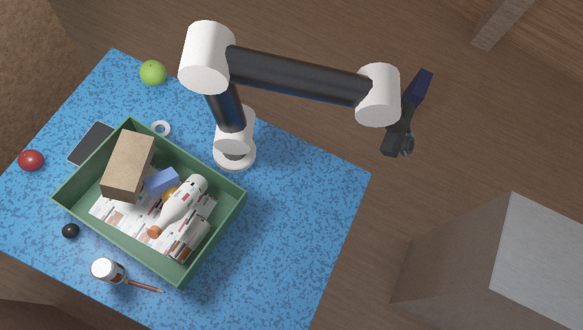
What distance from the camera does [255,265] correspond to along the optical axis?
1120 millimetres

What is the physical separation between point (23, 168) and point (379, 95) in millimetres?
981

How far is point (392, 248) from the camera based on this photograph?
2.143m

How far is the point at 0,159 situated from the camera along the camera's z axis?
1.396 m

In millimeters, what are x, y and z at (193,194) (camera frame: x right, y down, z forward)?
(-263, 78, 1058)

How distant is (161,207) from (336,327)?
121.4 centimetres

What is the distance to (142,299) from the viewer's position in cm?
104.7

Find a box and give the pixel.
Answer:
[128,166]

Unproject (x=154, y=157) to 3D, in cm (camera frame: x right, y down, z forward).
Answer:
(-41.6, -2.2, 119.7)

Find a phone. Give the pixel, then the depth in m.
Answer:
(89, 143), 1.181 m

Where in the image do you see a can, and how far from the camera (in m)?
[108,271], 0.937 m

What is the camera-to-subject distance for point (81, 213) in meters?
1.106

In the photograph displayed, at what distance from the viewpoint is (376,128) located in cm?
241.9

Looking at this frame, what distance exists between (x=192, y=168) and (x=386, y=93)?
2.031 ft

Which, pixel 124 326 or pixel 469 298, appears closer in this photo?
pixel 469 298

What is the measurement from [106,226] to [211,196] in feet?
0.981

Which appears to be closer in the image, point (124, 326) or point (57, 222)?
point (57, 222)

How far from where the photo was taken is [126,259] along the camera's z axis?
42.47 inches

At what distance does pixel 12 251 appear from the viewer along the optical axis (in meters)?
1.048

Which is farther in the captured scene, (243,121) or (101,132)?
(101,132)
